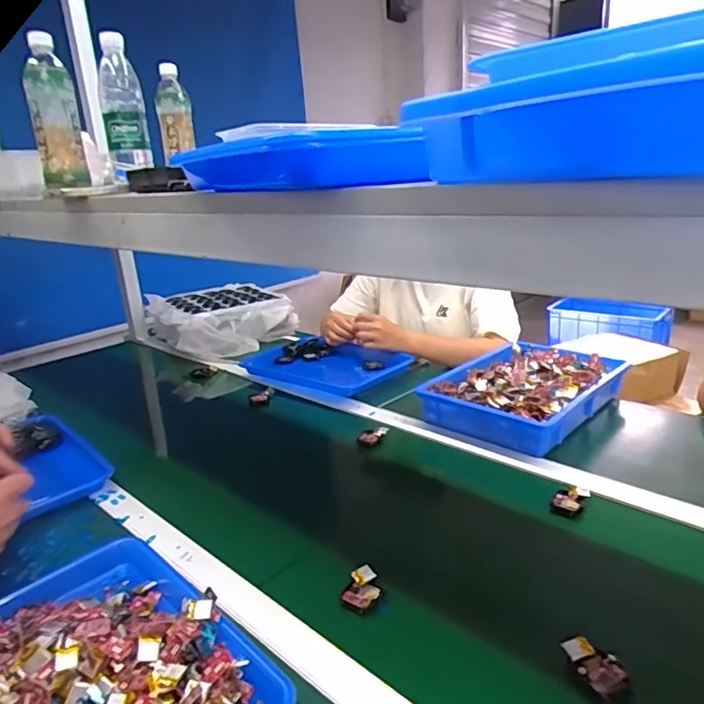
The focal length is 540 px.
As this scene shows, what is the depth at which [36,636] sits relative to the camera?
0.49 meters

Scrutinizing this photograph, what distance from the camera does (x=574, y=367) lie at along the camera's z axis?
3.196ft

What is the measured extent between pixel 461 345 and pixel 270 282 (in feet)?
4.53

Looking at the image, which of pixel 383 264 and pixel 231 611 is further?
pixel 231 611

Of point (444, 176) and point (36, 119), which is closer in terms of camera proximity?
point (444, 176)

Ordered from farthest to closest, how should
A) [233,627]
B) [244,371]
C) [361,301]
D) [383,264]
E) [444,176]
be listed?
[361,301] > [244,371] > [233,627] > [383,264] > [444,176]

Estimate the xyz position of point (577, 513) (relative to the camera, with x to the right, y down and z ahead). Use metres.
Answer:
(0.278, 0.200, 0.670)

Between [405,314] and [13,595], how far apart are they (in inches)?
38.11

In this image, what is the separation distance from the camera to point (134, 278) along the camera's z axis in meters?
1.43

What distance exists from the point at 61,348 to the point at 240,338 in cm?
86.3

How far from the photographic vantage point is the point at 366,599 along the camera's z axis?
0.56 metres

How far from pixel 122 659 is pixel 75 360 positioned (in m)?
1.13

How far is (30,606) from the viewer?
1.862ft

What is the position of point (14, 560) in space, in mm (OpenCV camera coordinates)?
(-405, 250, 651)

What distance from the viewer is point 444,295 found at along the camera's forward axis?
1258mm

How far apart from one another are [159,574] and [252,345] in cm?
79.0

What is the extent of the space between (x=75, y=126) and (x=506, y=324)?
886 mm

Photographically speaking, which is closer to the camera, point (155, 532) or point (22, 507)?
point (22, 507)

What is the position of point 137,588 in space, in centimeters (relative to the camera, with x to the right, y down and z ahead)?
(-22.9, 25.2, 57.9)

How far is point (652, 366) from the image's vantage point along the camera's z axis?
7.139 feet

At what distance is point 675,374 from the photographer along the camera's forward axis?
215.4 centimetres

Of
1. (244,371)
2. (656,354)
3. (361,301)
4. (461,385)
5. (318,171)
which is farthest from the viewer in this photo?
(656,354)

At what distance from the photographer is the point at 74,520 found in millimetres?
740
